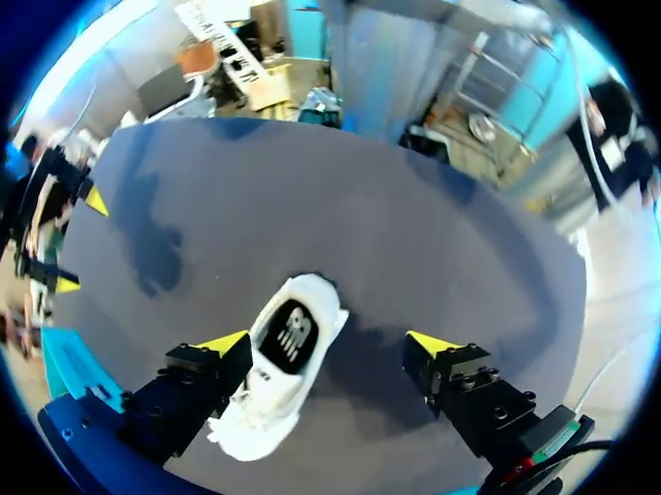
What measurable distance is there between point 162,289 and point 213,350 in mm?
312

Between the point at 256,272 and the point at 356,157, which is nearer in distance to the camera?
the point at 256,272

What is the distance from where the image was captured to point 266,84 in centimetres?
144.8

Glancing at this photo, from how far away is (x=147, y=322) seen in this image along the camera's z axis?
269mm

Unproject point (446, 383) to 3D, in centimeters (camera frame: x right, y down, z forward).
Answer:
(4.3, 4.8, 6.1)

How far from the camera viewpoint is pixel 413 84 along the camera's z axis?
45.0 cm

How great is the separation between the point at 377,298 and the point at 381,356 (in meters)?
0.082

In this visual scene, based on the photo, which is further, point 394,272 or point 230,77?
point 230,77

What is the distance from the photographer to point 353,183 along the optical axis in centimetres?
33.0

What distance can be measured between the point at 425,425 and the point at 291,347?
0.252 m

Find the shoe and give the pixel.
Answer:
[272,384]

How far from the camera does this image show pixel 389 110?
0.553 metres

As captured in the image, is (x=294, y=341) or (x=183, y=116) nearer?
(x=294, y=341)

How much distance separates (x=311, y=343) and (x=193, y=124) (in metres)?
0.524

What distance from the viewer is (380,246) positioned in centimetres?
30.6

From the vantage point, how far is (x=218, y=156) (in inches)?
13.63

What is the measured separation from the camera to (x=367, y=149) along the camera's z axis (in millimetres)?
348

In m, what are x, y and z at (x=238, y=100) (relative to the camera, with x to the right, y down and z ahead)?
(-0.774, -1.295, 1.407)
